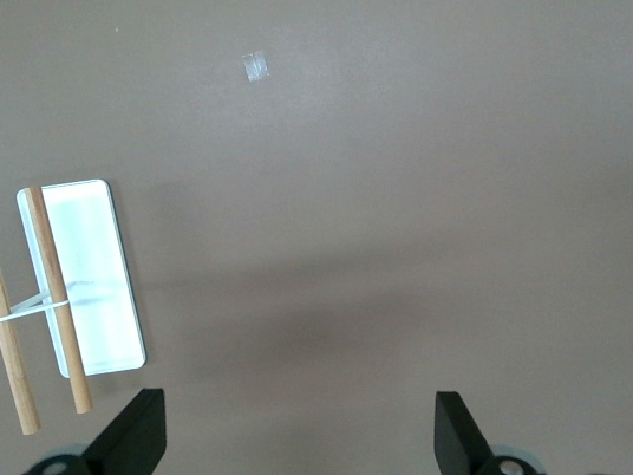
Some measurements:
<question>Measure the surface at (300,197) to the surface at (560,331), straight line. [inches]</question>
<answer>14.8</answer>
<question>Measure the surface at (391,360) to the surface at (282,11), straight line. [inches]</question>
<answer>17.4</answer>
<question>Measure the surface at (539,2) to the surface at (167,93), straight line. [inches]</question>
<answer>17.4</answer>
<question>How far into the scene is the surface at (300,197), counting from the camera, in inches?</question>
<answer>21.7</answer>
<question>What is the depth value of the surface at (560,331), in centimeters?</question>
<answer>58.1</answer>
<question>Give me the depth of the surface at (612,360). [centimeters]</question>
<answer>58.8</answer>
